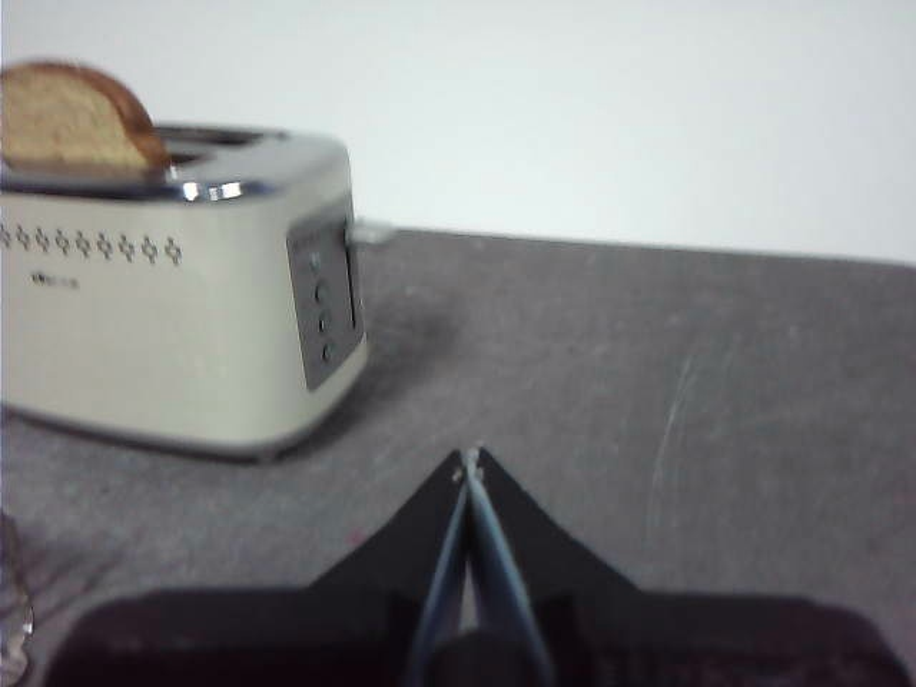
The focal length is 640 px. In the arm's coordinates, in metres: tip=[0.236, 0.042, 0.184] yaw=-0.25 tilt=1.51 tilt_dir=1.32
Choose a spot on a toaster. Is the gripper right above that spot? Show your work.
Toaster: pixel (186, 285)
Spot straight below the gripper: below the image
Gap right in the image: about -0.145 m
Gap up in the image: about 0.219 m
Image right, in the arm's axes = (cos(yaw), sin(yaw)) = (cos(-0.25), sin(-0.25)) = (0.969, -0.247)
Image up, in the arm's axes = (-sin(yaw), cos(yaw)) = (0.247, 0.969)
Move = gap right * image right + gap up * image up = -0.145 * (0.969, -0.247) + 0.219 * (0.247, 0.969) = (-0.086, 0.248) m
Goal = tip + move = (0.236, 0.042) + (-0.086, 0.248) = (0.150, 0.290) m
Distance to move = sqrt((-0.086)^2 + 0.248^2) = 0.262 m
Lined up (within 0.02 m)? 0.262 >= 0.02, so no
